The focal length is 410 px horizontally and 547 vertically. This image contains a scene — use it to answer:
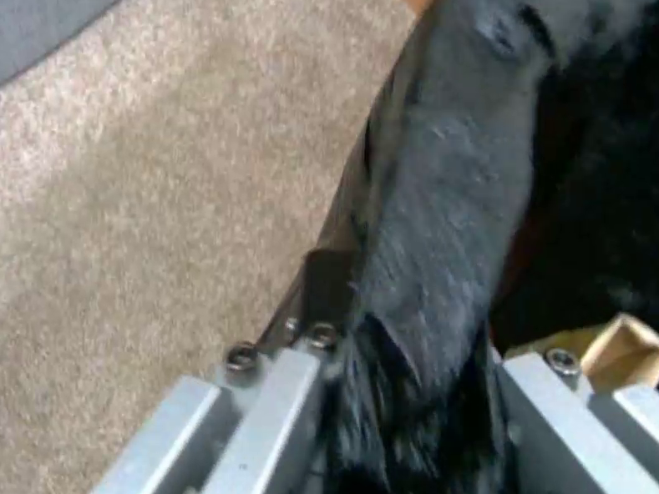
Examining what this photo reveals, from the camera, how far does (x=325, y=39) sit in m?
0.460

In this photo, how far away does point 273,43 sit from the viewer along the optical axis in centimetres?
43.8

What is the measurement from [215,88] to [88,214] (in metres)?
0.145

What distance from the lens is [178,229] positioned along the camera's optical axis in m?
0.351

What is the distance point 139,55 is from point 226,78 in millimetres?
81

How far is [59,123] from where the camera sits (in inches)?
13.74

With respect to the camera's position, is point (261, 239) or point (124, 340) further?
point (261, 239)

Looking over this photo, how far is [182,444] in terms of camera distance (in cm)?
7.8

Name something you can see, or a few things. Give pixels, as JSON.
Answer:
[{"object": "black bag", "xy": [451, 222]}, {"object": "bin", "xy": [626, 352]}]

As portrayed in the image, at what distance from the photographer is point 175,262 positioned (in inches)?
13.47

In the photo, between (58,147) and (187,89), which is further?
(187,89)

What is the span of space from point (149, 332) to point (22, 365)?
8.4 centimetres

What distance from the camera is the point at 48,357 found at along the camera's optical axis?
0.976ft

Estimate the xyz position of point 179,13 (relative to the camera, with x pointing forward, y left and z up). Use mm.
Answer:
(414, 152, 178)

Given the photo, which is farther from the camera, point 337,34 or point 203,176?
point 337,34

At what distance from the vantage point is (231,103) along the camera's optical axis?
1.317 ft

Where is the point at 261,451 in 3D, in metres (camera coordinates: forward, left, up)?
(0.074, 0.012, -0.028)

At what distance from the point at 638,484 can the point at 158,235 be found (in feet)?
1.128
